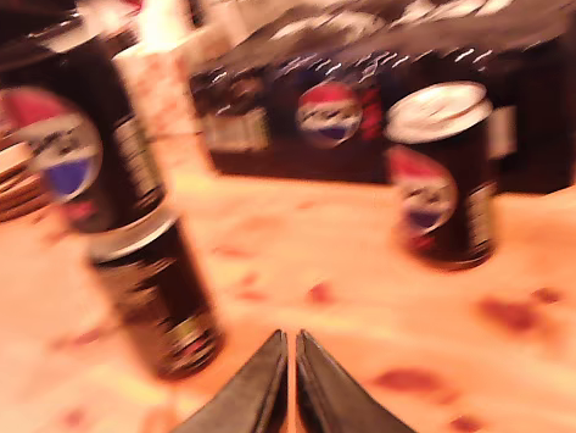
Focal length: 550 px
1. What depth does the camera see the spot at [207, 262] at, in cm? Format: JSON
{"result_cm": 48.8}
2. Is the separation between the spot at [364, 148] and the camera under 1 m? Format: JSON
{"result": true}
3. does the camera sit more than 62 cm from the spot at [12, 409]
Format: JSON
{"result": false}
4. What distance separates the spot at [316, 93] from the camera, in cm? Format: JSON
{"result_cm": 51.1}
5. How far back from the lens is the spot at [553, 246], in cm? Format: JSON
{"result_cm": 38.8}
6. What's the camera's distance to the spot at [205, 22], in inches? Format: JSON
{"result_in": 31.5}
